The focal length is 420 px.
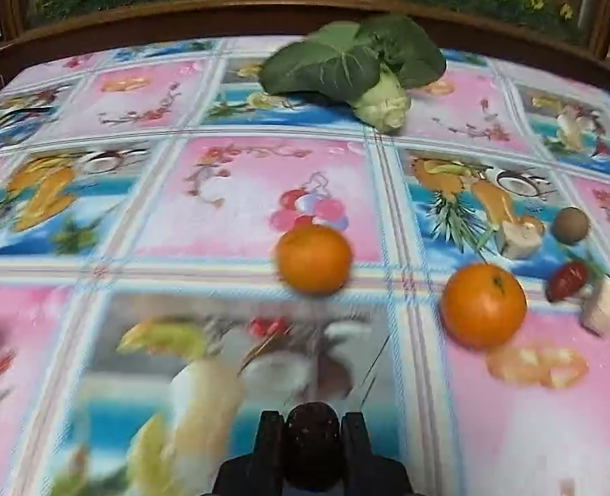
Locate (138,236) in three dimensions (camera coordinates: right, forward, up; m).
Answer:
(-0.086, 0.210, 0.008)

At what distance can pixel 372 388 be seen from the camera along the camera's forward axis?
148 mm

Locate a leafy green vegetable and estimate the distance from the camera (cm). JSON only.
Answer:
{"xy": [358, 64], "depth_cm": 28.9}

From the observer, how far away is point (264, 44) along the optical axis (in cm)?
41.7

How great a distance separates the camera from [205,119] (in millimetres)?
319

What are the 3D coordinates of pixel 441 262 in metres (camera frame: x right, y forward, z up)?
(0.067, 0.201, -0.006)

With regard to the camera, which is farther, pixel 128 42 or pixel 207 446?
pixel 128 42

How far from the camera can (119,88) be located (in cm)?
37.2

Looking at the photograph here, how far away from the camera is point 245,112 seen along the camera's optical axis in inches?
12.93

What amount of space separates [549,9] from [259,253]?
4.302ft

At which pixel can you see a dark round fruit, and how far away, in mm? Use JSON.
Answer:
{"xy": [311, 455], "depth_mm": 99}

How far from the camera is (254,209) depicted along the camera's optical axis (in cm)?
22.8

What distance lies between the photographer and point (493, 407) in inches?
5.59

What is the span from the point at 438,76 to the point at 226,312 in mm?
273

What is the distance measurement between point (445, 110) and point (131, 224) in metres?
0.279

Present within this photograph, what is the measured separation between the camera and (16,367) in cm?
14.7

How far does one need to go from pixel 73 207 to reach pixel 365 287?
180mm

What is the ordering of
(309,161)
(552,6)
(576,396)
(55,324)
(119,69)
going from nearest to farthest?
(576,396) < (55,324) < (309,161) < (119,69) < (552,6)

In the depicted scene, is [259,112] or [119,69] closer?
[259,112]
